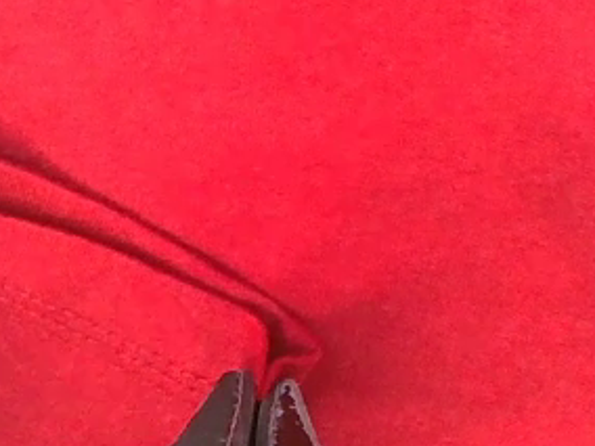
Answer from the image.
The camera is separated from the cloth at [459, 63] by 13.6cm.
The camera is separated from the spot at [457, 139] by 14.0cm.
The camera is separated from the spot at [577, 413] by 15.2cm.
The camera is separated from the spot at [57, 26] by 14.4cm.
